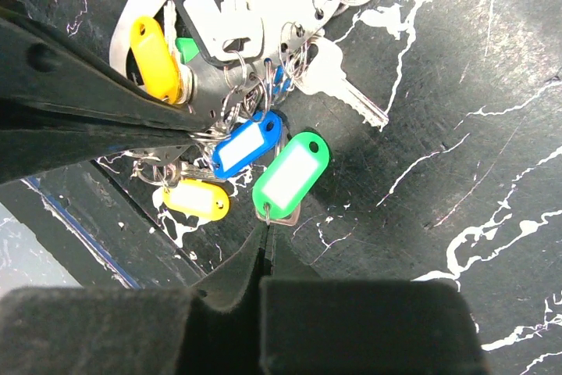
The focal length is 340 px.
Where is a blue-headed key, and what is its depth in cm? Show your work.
Location: (254, 138)
Edge pixels: (235, 130), (257, 159)
Size in the image = sqrt((257 - 235)**2 + (159 - 130)**2) = 36 px
Real size ~ 1.9 cm
Depth = focal length * real size / size in the image = 340 * 1.9 / 36 = 17.9 cm
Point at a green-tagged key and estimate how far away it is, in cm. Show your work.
Location: (291, 175)
Edge pixels: (260, 213), (320, 137)
Size in the image = sqrt((320 - 260)**2 + (213 - 137)**2) = 97 px
Real size ~ 4.8 cm
Depth = focal length * real size / size in the image = 340 * 4.8 / 97 = 16.8 cm
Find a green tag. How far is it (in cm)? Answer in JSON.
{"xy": [185, 44], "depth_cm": 17.1}
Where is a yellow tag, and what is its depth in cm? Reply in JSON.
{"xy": [197, 198], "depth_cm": 21.0}
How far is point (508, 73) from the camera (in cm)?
13.4
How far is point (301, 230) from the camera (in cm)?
19.7
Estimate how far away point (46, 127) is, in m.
0.107
